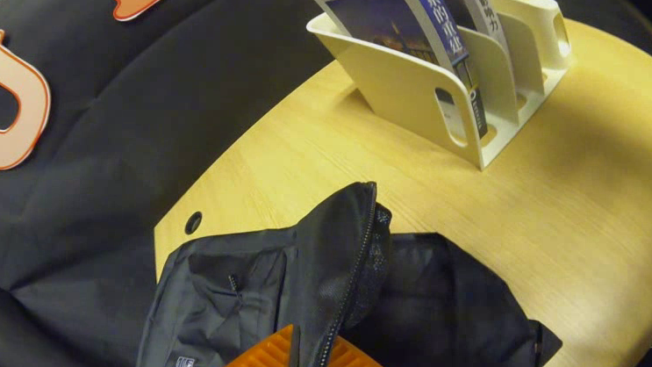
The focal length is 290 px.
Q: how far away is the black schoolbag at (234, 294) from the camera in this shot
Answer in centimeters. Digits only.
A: 27.8
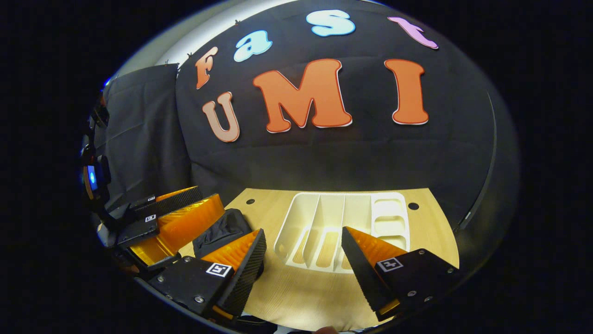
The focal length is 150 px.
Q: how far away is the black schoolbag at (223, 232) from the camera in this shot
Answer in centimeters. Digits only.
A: 46.6
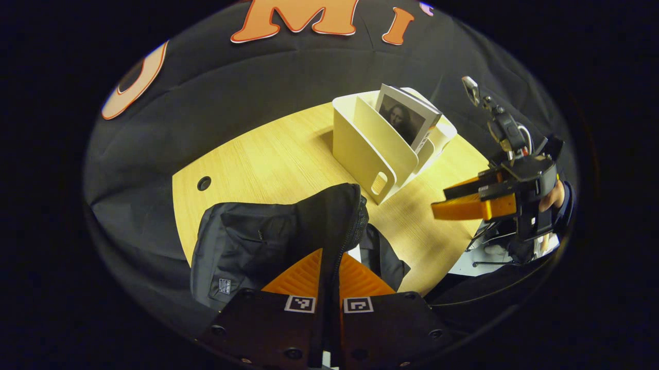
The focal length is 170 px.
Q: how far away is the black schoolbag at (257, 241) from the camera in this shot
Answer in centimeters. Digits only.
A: 29.3
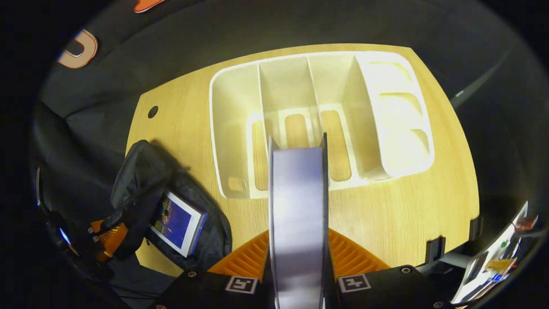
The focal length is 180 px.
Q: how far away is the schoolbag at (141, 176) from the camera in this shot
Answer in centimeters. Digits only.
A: 36.9
